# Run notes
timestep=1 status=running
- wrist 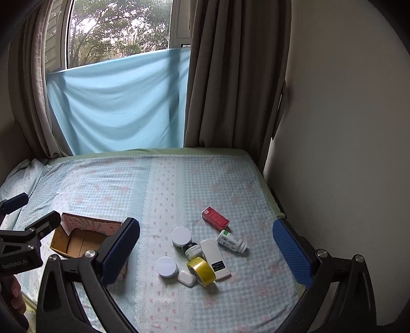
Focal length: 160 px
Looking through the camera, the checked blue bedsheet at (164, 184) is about 0.745 metres away.
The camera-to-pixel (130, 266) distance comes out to 0.445 metres.
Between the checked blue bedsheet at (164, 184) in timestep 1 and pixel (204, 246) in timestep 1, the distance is 0.363 metres.
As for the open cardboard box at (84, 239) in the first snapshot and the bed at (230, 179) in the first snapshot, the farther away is the bed.
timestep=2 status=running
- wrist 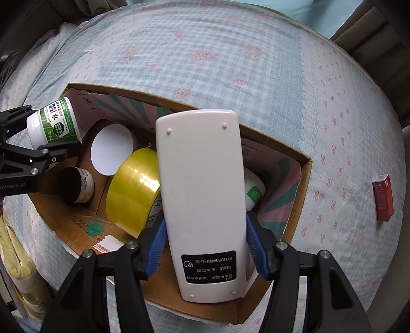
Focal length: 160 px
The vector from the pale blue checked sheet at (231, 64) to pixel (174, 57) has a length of 0.110 metres.
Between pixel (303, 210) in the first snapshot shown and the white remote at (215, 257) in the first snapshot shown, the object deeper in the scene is pixel (303, 210) in the first snapshot shown.
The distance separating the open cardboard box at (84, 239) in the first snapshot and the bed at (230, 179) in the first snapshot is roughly 0.751 metres.
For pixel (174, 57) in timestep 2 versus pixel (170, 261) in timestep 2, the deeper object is pixel (174, 57) in timestep 2.
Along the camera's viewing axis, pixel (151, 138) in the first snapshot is 1.159 metres out.
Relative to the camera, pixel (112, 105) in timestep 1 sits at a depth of 0.929 metres.
